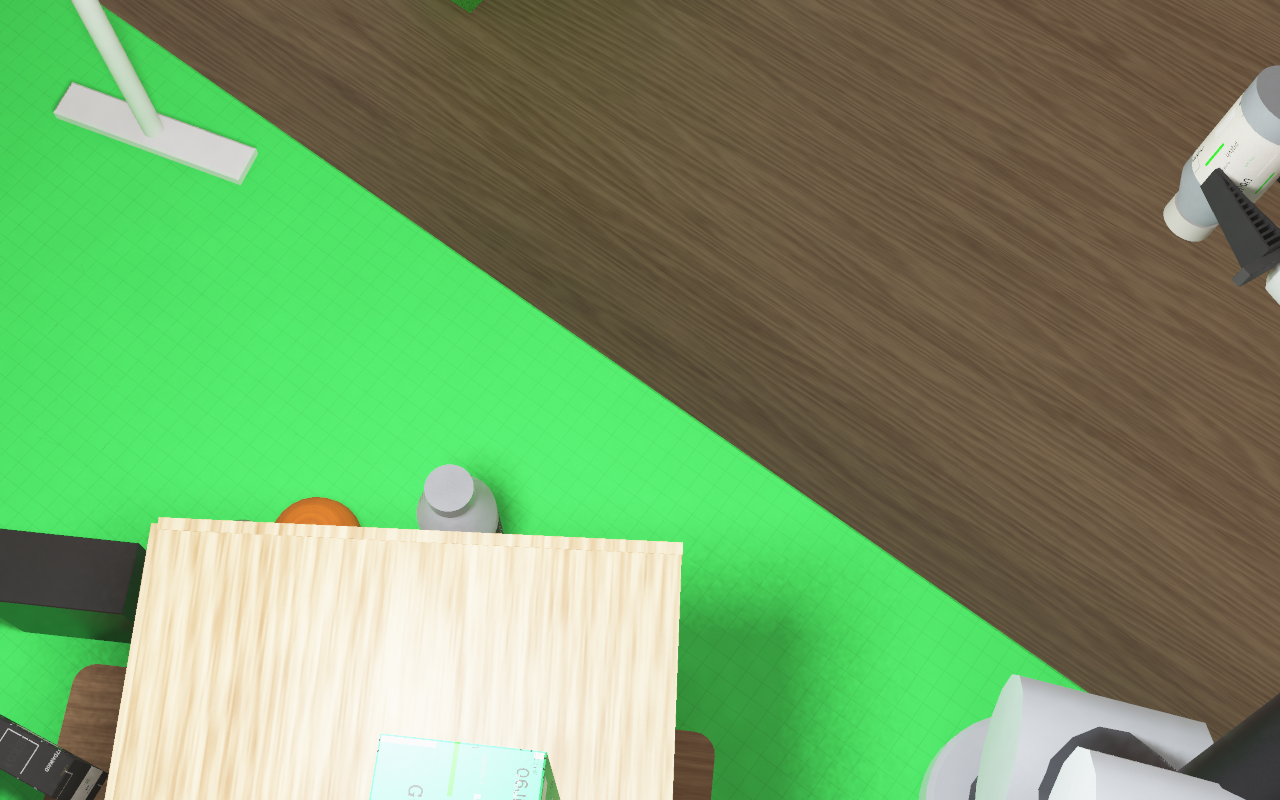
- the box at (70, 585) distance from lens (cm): 96
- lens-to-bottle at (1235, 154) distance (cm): 83
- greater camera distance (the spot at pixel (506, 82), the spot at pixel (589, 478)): spot at pixel (506, 82)
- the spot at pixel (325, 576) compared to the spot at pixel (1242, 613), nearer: spot at pixel (325, 576)
